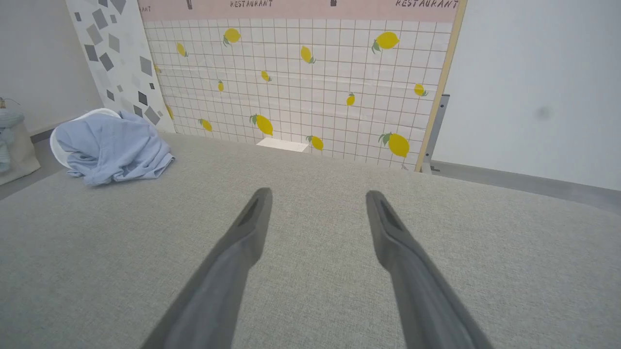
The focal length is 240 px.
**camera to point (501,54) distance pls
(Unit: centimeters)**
82.7 centimeters

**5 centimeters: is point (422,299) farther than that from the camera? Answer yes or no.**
yes

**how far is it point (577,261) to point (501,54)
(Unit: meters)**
0.842 meters

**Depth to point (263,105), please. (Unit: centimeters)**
104.1 centimeters

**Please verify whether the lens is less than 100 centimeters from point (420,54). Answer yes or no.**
yes

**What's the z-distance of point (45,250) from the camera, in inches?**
11.4 inches

